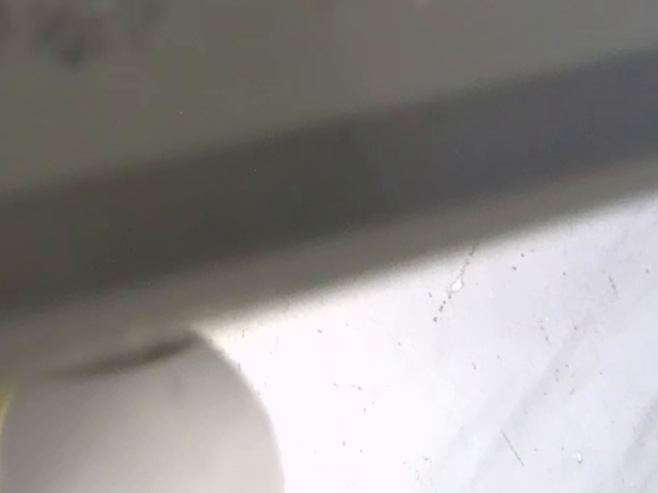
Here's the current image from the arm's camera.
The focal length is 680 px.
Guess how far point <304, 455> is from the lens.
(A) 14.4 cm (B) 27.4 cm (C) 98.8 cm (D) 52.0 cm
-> B
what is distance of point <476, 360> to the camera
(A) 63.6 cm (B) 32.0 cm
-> B
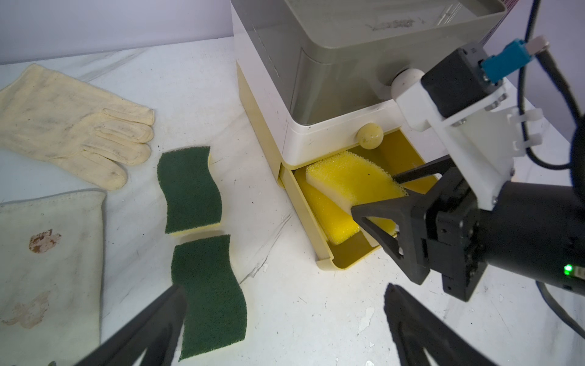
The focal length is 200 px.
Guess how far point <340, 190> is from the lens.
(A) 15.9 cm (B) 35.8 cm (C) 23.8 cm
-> C
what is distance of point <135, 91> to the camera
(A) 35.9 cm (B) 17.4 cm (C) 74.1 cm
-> A
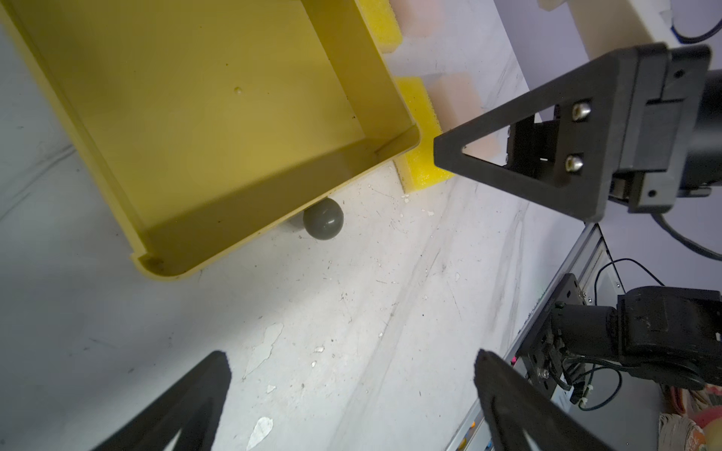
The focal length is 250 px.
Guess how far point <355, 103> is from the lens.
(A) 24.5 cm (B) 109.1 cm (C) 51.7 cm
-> A
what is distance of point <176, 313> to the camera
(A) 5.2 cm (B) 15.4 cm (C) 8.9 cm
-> B
